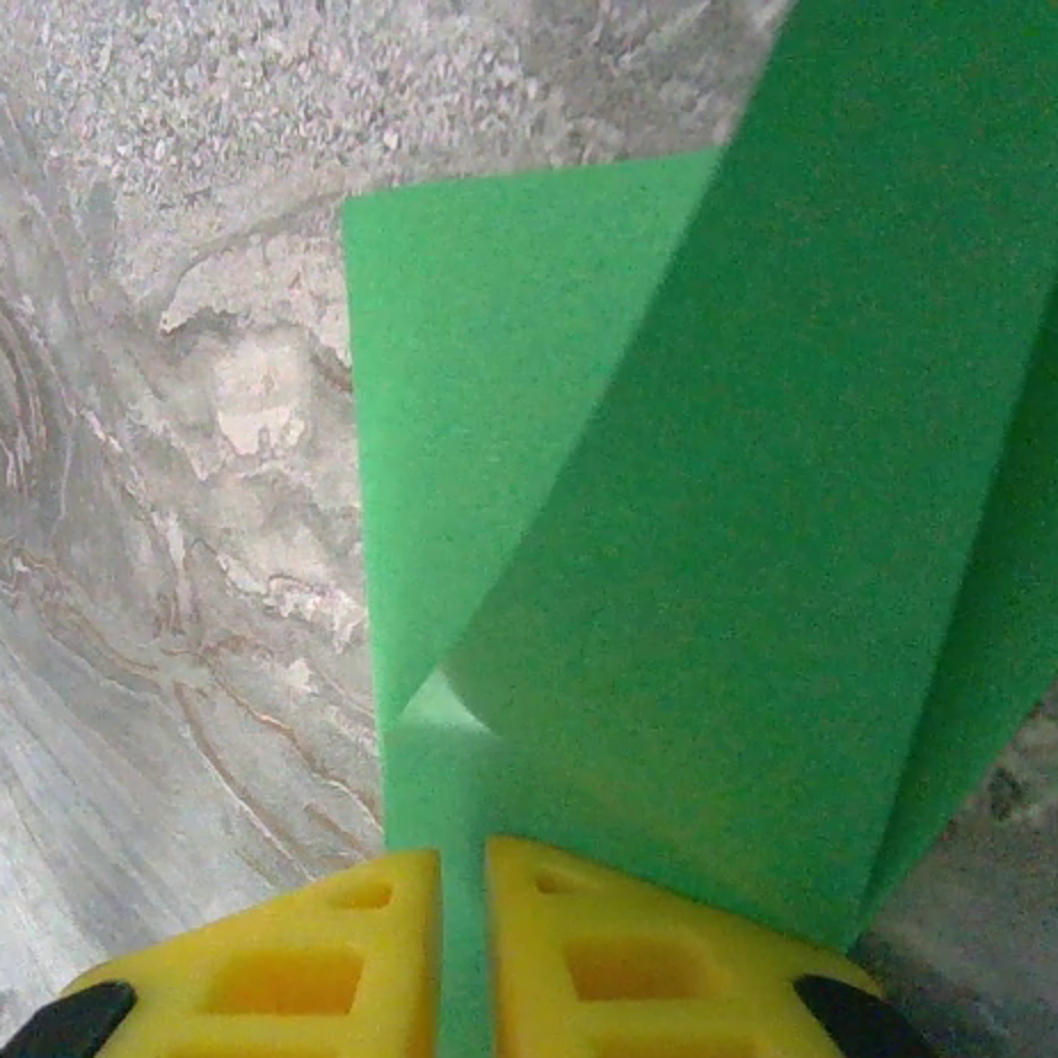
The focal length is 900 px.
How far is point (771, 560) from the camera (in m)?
0.064
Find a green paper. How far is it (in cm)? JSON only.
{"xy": [750, 526], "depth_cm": 6.5}
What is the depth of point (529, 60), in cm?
7.4
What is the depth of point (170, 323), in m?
0.129
